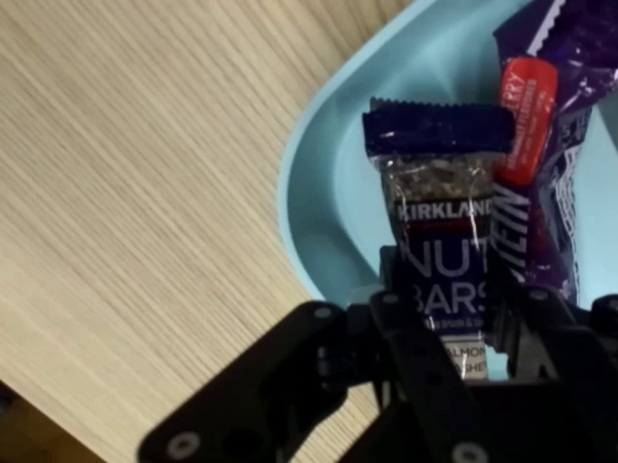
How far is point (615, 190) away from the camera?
17.8cm

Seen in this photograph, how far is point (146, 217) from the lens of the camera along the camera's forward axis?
228 millimetres

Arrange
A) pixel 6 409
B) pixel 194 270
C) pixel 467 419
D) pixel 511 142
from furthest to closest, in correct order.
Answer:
pixel 6 409 > pixel 194 270 > pixel 511 142 > pixel 467 419

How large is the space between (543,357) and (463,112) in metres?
0.070

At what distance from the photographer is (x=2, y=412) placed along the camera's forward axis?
1385mm

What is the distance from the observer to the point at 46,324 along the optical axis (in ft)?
0.896

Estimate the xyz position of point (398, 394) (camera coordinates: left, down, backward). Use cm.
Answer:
(-1.8, 3.3, -9.5)

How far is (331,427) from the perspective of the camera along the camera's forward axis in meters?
0.273

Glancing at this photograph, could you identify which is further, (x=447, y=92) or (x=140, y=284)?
(x=140, y=284)

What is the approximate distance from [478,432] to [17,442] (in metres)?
1.754

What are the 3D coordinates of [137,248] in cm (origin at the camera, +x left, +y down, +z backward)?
(8.2, 0.8, -23.7)

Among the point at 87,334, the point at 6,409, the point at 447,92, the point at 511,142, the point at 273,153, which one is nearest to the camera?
the point at 511,142

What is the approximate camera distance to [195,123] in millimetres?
201

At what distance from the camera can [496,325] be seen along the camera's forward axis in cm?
13.1

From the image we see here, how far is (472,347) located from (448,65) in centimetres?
10.2

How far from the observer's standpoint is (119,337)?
26.8 cm

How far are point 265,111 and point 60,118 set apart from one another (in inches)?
3.53

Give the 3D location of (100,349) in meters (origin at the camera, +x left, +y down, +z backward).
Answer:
(0.115, 0.066, -0.275)

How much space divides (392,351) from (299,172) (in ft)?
0.341

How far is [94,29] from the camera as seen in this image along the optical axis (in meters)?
0.191

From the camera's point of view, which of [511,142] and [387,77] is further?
[387,77]

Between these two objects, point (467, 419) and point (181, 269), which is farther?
point (181, 269)

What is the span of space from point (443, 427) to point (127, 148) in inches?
7.22
